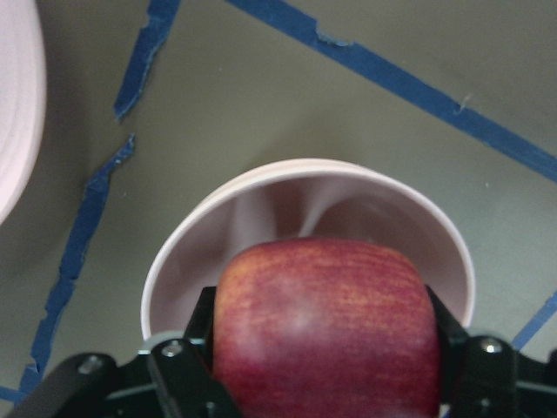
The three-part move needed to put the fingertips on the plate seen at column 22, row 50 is 98mm left, 94mm up and 9mm back.
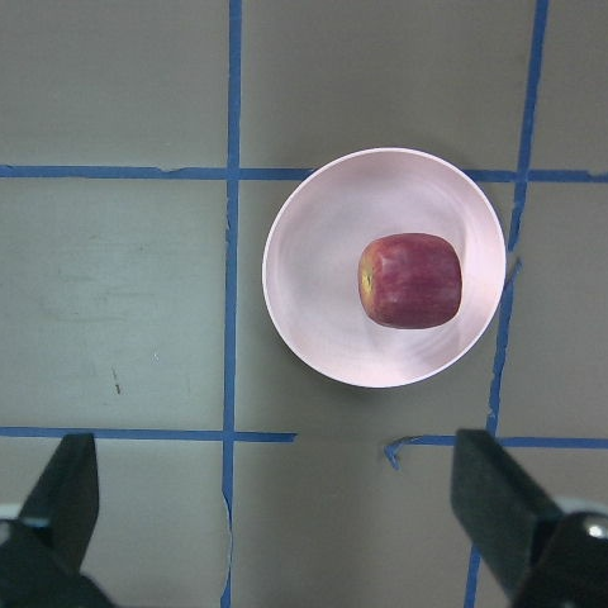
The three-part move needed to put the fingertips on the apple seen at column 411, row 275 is 113mm right, 1mm up and 281mm forward.
